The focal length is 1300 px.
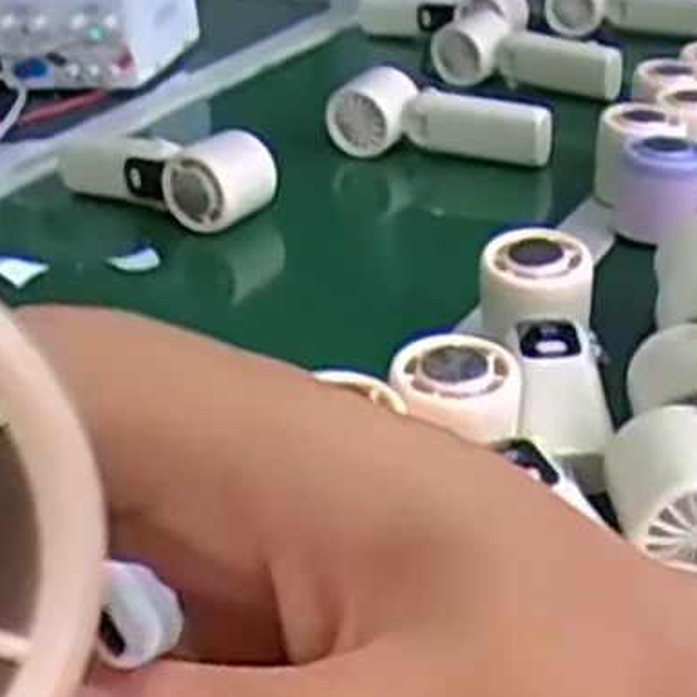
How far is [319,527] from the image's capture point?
0.146 meters

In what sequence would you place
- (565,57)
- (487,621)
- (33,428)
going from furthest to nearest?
1. (565,57)
2. (487,621)
3. (33,428)

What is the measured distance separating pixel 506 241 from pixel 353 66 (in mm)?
680

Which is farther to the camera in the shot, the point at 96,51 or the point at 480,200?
the point at 96,51

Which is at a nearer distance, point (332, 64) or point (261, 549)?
point (261, 549)

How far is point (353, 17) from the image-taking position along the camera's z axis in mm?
1341

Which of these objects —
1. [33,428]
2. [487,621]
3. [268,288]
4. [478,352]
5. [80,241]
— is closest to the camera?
[33,428]

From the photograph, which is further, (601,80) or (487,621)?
(601,80)

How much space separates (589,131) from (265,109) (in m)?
0.359

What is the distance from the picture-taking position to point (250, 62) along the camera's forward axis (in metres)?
1.317

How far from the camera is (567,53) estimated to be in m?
1.049

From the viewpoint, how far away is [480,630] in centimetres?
14.2

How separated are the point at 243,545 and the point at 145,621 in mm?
23

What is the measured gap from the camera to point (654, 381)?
55.5cm

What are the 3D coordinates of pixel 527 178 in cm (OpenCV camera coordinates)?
(13.1, -12.5, 94.2)

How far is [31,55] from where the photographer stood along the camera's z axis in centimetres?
114.3

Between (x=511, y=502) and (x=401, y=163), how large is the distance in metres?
0.833

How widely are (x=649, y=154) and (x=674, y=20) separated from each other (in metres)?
0.530

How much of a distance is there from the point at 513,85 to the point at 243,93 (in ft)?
0.980

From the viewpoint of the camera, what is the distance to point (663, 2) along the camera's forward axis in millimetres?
1200

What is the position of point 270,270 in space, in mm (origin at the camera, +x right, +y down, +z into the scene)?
(-53, -53, 885)

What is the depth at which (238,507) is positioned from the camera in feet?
0.484

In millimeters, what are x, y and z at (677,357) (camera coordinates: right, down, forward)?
(142, 4, 553)
